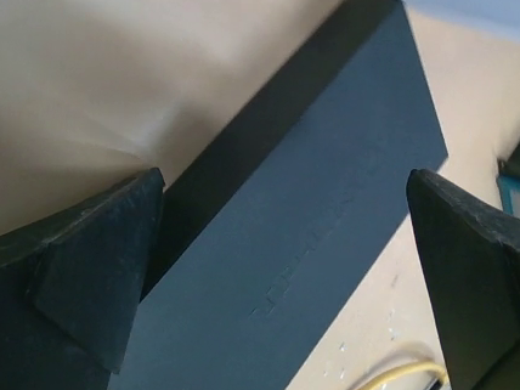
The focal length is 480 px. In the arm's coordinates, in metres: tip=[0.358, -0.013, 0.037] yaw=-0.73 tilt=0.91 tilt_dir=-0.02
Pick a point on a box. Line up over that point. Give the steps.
Box: at (311, 229)
Where the gripper would land: (271, 172)
Error right in the image ≈ 0.019 m
Error up in the image ≈ -0.030 m
Image right, in the arm's axes = (cos(yaw), sin(yaw)) = (cos(-0.73), sin(-0.73)) = (0.745, -0.667)
Image up, in the arm's axes = (-sin(yaw), cos(yaw)) = (0.667, 0.745)
Move = error right × image right + error up × image up = 0.019 × (0.745, -0.667) + (-0.030) × (0.667, 0.745) = (-0.006, -0.035) m
New position = tip + move = (0.358, -0.013) + (-0.006, -0.035) = (0.352, -0.048) m
Length of the move = √((-0.006)² + (-0.035)²) = 0.036 m
Lined up to begin with (within 0.02 m)? 0.036 ≥ 0.02, so no
